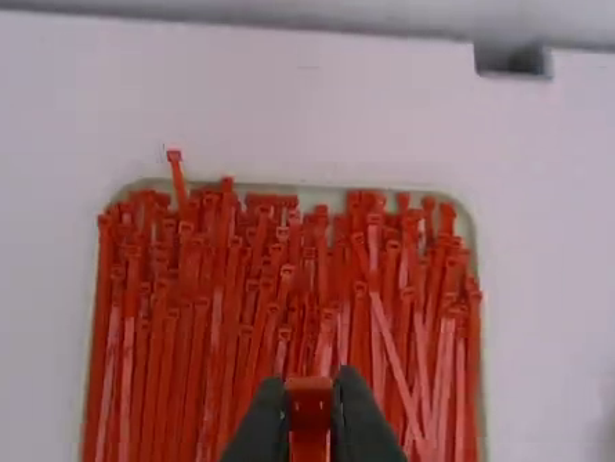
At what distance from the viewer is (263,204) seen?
380 millimetres

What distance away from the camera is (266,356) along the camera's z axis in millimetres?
354

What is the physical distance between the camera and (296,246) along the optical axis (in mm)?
374

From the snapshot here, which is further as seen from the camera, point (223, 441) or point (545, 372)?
point (545, 372)

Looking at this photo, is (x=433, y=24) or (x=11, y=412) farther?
(x=433, y=24)

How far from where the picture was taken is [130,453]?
337 millimetres

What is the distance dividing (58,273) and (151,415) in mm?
112

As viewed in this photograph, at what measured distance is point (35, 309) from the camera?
354 millimetres

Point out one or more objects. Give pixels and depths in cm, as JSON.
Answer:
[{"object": "small grey bracket", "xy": [510, 61], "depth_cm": 44.7}]

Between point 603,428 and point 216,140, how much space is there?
343 mm

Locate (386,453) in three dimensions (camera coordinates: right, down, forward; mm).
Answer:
(9, 27, 66)

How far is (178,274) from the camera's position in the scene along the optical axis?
13.98 inches

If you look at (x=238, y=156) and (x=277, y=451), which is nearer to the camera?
(x=277, y=451)

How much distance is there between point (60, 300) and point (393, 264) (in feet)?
0.733

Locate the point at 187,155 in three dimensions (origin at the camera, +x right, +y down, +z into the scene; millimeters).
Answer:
(-87, -54, 387)

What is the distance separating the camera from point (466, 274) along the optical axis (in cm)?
38.4

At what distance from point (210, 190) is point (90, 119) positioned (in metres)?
0.104

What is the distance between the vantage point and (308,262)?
375 mm
